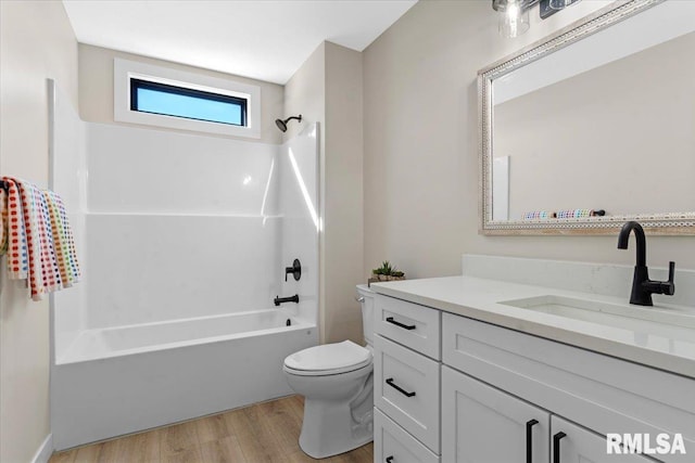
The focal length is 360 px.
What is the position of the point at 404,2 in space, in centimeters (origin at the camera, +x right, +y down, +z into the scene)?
(34, -138, 215)

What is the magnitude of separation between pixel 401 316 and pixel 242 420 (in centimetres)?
145

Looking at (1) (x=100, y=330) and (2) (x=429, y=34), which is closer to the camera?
(2) (x=429, y=34)

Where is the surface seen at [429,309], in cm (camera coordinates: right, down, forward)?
(27, 25, 116)

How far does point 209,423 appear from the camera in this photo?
212cm

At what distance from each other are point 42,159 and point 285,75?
1971 mm

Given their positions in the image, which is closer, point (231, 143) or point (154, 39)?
point (154, 39)

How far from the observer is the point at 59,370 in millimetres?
1883

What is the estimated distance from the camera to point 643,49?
1152mm

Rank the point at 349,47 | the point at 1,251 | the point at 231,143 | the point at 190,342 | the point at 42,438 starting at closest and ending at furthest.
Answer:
the point at 1,251, the point at 42,438, the point at 190,342, the point at 349,47, the point at 231,143

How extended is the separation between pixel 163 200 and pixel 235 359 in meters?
1.46

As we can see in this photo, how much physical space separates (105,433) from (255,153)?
2.28m

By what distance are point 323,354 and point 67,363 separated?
1.36 meters

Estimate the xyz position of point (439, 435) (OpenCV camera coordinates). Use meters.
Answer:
(0.29, 0.64, 1.11)

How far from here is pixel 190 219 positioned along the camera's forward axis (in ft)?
9.68

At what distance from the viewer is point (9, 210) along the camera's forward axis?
4.17 feet

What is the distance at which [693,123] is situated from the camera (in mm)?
1041

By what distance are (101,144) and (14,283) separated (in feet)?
5.10

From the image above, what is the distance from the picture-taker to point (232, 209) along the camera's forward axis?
124 inches

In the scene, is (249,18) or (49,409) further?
(249,18)

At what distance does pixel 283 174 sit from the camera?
3.24 meters

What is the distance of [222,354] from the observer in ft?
7.37

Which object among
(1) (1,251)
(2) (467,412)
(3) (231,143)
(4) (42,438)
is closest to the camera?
(2) (467,412)
